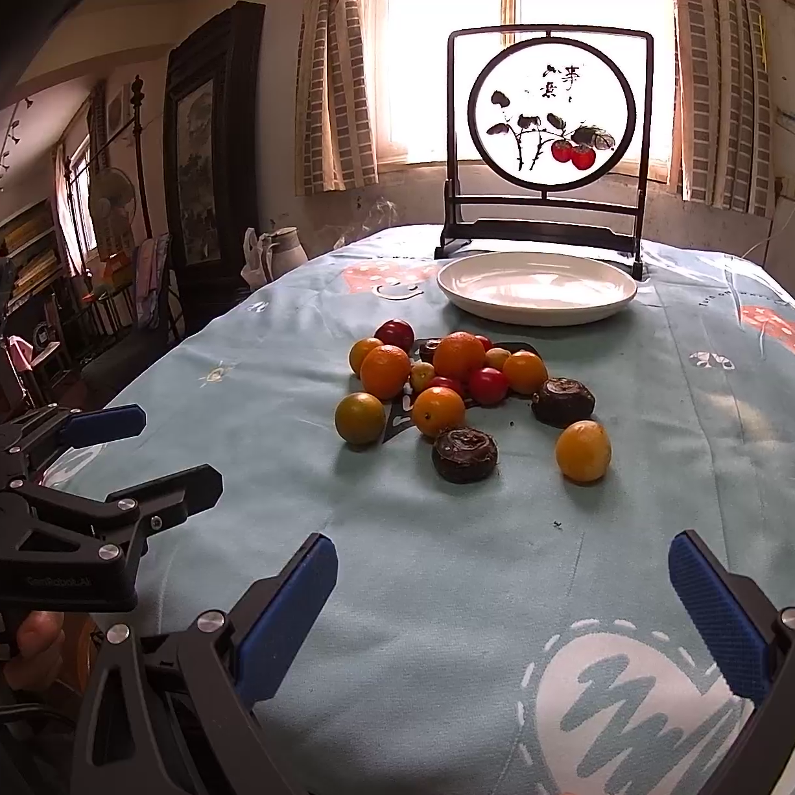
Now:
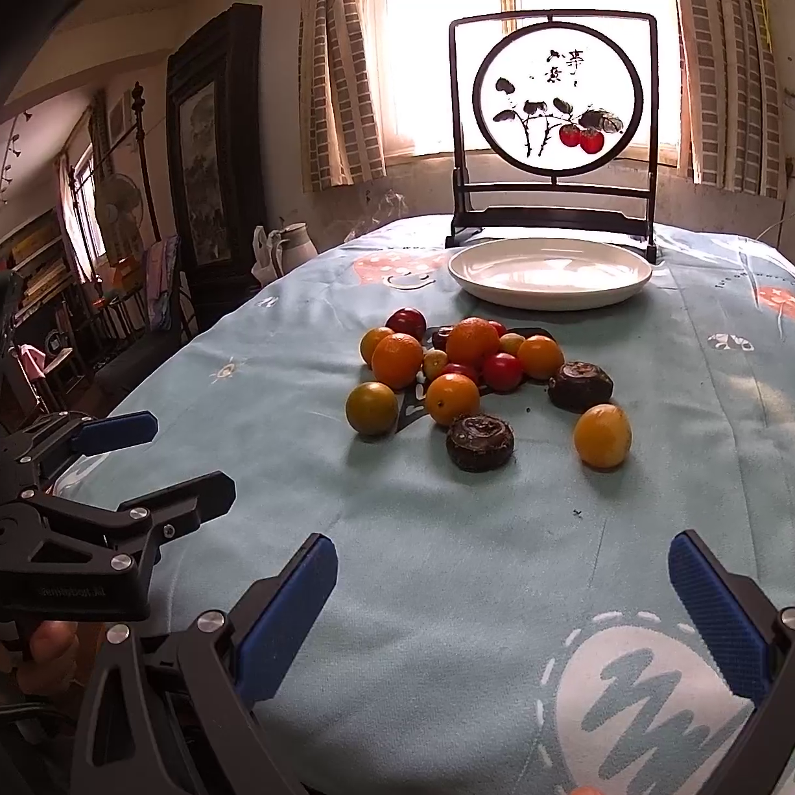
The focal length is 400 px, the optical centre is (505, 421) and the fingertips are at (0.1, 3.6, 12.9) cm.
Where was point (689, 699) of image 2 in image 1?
[663, 702]
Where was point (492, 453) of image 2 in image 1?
[476, 465]
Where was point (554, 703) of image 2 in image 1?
[533, 704]
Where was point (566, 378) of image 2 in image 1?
[549, 394]
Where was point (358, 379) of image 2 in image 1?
[347, 388]
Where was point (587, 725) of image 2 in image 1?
[565, 725]
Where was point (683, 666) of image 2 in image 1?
[657, 671]
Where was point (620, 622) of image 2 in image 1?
[597, 629]
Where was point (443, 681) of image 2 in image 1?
[427, 683]
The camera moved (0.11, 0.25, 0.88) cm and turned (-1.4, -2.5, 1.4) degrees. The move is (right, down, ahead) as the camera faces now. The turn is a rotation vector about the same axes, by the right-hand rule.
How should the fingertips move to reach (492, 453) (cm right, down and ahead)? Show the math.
In image 1: (476, 465)
Lens distortion: small
Corrected for the turn = (476, 465) rotated by (1.4, 2.5, -1.4) degrees = (495, 456)
Disparity in x = 495 − 492 = 3 px, too small to triangulate
Estimated depth ≈ 24.1 cm
Right of the camera = (x − centre x) × depth / focal length = (492 − 505) × 24.1 / 400 = -0.8 cm
Down from the camera = (y − centre y) × depth / focal length = (453 − 421) × 24.1 / 400 = 1.9 cm
Offset = (right, down, depth) − fingertips = (-0.8, 1.9, 24.1) − (0.1, 3.6, 12.9) = (-0.9, -1.7, 11.2) cm
Between the fingers? no
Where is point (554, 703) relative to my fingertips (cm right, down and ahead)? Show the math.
In image 1: (533, 704)
Lens distortion: too large to triangulate
Estimated depth ≈ 12.7 cm
Right of the camera ≈ 1.9 cm
Down from the camera ≈ 11.0 cm
Offset = (right, down, depth) − fingertips = (1.9, 11.0, 12.7) − (0.1, 3.6, 12.9) = (1.8, 7.4, -0.2) cm
Between the fingers? no
